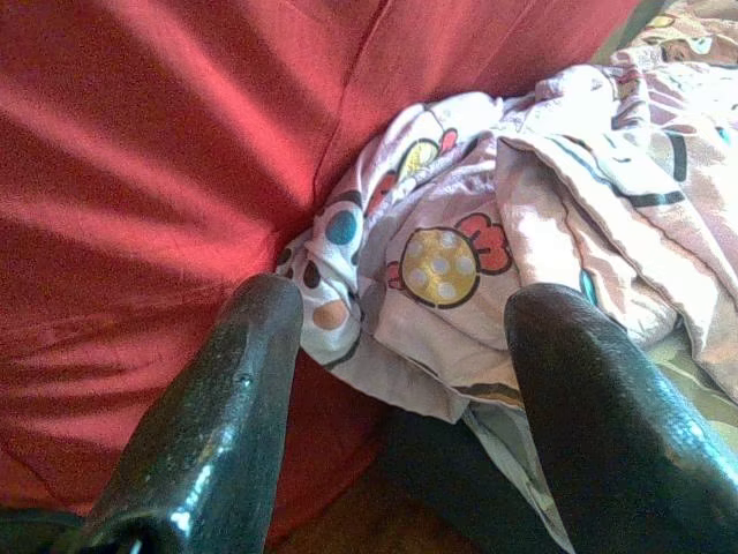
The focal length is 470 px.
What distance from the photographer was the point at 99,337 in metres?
0.280

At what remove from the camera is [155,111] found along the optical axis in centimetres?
19.8

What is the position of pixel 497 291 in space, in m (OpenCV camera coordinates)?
(0.100, 0.012, 0.356)

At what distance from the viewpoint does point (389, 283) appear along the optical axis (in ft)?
1.275

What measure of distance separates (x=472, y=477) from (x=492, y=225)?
299mm

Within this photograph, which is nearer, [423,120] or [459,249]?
[459,249]

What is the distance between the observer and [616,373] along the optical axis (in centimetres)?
6.5

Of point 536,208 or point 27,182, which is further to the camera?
point 536,208

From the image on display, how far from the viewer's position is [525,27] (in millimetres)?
479

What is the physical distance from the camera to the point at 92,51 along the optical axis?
16.2 centimetres

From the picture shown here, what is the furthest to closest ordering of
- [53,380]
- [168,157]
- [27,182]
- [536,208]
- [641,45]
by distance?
[641,45] → [536,208] → [53,380] → [168,157] → [27,182]

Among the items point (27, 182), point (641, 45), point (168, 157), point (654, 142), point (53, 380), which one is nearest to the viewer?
point (27, 182)

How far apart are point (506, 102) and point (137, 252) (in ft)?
1.621

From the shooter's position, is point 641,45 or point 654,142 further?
point 641,45

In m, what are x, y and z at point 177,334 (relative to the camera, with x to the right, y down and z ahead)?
(-0.134, 0.041, 0.329)

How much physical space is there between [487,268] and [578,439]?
298mm

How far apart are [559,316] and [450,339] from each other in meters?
0.289

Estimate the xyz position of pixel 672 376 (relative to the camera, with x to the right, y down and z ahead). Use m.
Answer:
(0.235, 0.077, 0.352)

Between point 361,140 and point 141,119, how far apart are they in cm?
23.8

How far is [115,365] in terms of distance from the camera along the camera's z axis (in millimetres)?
306

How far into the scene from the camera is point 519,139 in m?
0.381

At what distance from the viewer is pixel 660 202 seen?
37.4 centimetres

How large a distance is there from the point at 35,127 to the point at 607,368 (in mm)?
196
